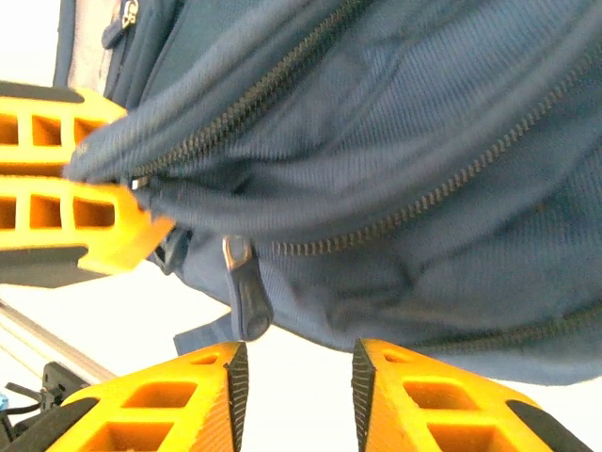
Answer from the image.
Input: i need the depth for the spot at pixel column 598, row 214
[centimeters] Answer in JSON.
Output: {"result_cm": 11.4}
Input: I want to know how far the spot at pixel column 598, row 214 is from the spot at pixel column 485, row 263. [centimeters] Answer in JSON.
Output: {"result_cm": 3.6}
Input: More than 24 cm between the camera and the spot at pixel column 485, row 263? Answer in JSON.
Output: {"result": false}
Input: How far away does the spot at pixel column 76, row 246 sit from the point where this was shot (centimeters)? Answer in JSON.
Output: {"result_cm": 10.4}
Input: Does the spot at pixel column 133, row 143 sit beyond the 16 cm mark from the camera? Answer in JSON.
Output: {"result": false}
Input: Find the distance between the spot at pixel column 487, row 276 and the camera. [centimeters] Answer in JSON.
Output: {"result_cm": 12.8}
